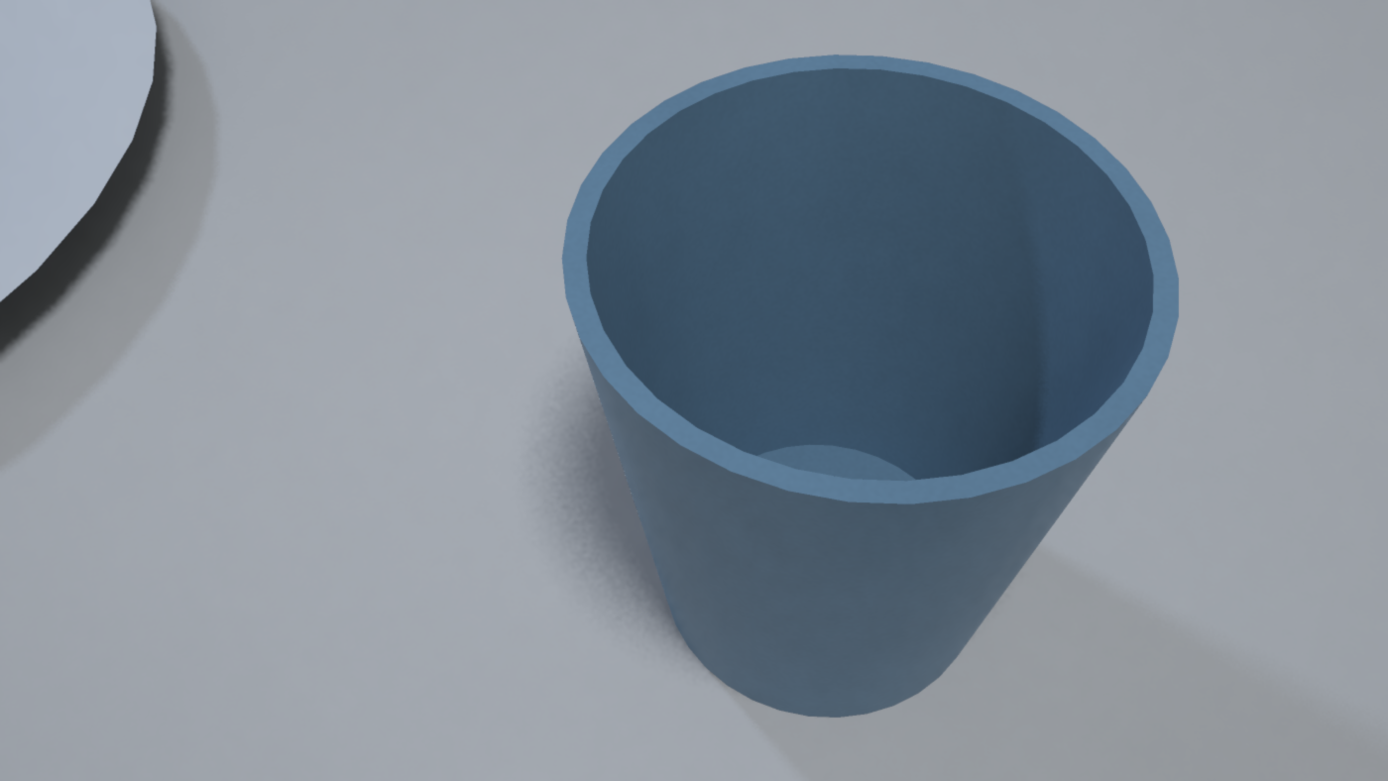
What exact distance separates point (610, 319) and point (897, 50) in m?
0.163

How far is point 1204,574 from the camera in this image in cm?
23.1

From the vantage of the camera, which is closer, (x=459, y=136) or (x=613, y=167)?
(x=613, y=167)

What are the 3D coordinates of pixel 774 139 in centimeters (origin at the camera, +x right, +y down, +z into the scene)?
(1.2, -3.6, 19.7)

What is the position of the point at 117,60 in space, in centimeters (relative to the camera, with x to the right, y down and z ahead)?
(-12.3, -7.0, 29.2)

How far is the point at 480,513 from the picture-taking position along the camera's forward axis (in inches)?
9.38

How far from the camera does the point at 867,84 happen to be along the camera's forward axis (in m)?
0.193

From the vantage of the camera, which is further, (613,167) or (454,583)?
(454,583)

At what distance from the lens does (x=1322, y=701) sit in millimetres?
217

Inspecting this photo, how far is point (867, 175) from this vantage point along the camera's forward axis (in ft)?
0.666

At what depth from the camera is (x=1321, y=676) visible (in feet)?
0.719

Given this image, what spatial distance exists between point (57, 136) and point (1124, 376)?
222 millimetres

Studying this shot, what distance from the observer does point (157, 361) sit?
25.9cm

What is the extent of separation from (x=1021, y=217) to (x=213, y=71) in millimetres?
201

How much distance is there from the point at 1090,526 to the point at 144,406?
0.564ft

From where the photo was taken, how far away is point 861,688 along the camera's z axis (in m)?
0.203

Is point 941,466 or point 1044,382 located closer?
point 1044,382
